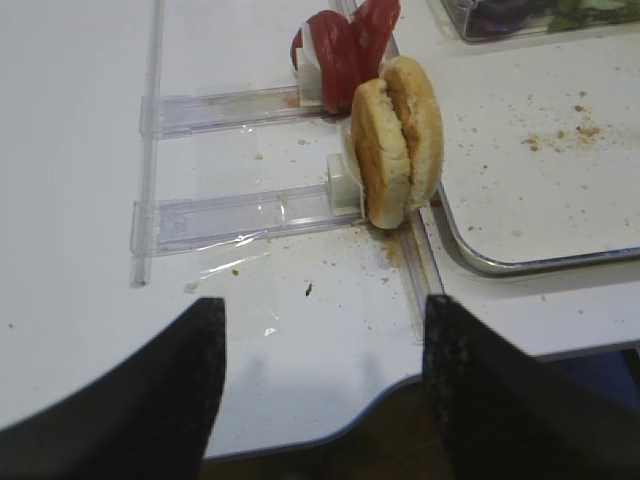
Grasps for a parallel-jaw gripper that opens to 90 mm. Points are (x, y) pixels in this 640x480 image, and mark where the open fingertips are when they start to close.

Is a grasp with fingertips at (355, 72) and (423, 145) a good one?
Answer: No

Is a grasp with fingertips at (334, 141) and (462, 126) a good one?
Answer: Yes

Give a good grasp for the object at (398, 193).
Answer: [[328, 149], [461, 111]]

